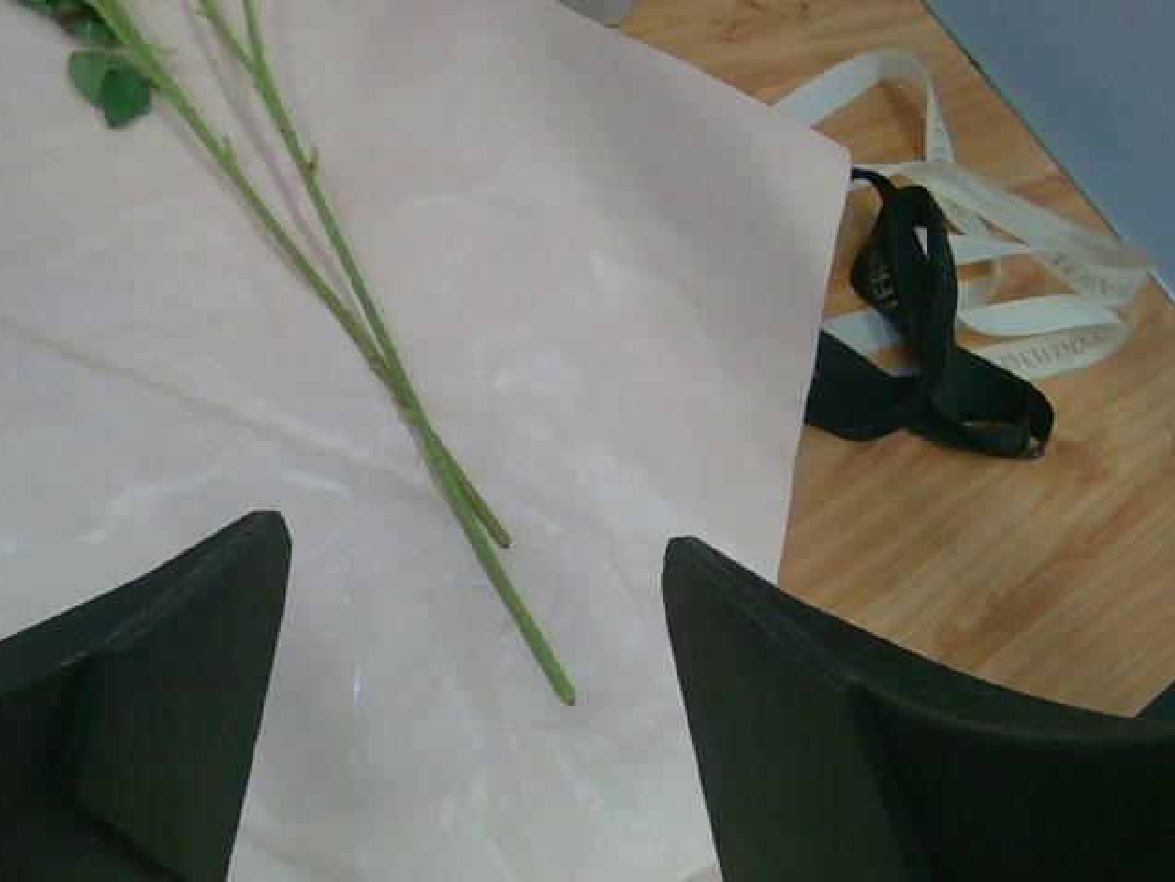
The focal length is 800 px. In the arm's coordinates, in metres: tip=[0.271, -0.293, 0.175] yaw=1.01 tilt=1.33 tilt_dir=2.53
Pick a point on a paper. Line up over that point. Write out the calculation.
Paper: pixel (21, 372)
Spot straight below the gripper: (373, 685)
Gap right in the picture ≈ -0.145 m
Gap up in the picture ≈ 0.107 m
Picture right, in the arm's axes = (cos(yaw), sin(yaw)) = (cos(1.01), sin(1.01)) = (0.532, 0.847)
Picture up, in the arm's axes = (-sin(yaw), cos(yaw)) = (-0.847, 0.532)
Move = gap right × picture right + gap up × picture up = -0.145 × (0.532, 0.847) + 0.107 × (-0.847, 0.532) = (-0.168, -0.066) m
Goal = tip + move = (0.271, -0.293) + (-0.168, -0.066) = (0.103, -0.359) m
Distance to move = √((-0.168)² + (-0.066)²) = 0.180 m
Lined up to begin with (within 0.02 m)? 0.180 ≥ 0.02, so no
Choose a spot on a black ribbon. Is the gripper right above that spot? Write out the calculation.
Black ribbon: pixel (962, 403)
Spot straight below the gripper: (373, 685)
Gap right in the picture ≈ 0.282 m
Gap up in the picture ≈ 0.150 m
Picture right, in the arm's axes = (cos(yaw), sin(yaw)) = (cos(1.01), sin(1.01)) = (0.532, 0.847)
Picture up, in the arm's axes = (-sin(yaw), cos(yaw)) = (-0.847, 0.532)
Move = gap right × picture right + gap up × picture up = 0.282 × (0.532, 0.847) + 0.150 × (-0.847, 0.532) = (0.023, 0.319) m
Goal = tip + move = (0.271, -0.293) + (0.023, 0.319) = (0.294, 0.026) m
Distance to move = √(0.023² + 0.319²) = 0.320 m
Lined up (within 0.02 m)? 0.320 ≥ 0.02, so no
